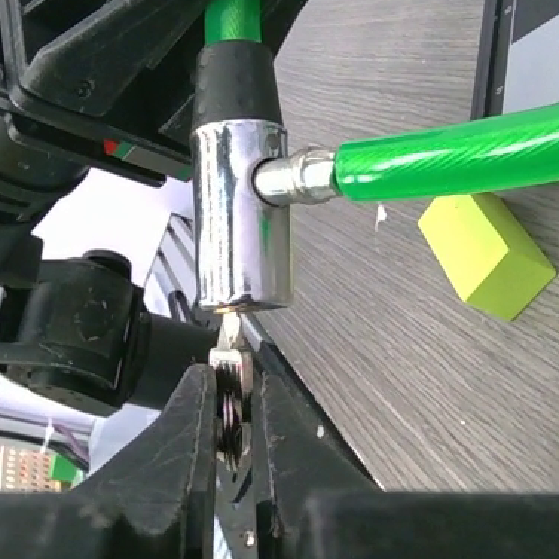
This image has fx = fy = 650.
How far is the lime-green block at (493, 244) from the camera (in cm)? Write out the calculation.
Physical span ≈ 3.1 cm
Endpoints: (449, 279), (520, 224)
Span in the image = sqrt((520 - 449)^2 + (279 - 224)^2) = 90 px
Distance = focal length * physical span / span in the image = 650 * 3.1 / 90 = 22.4 cm
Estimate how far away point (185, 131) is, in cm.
17.9
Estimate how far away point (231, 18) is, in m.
0.141
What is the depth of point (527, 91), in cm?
22.5
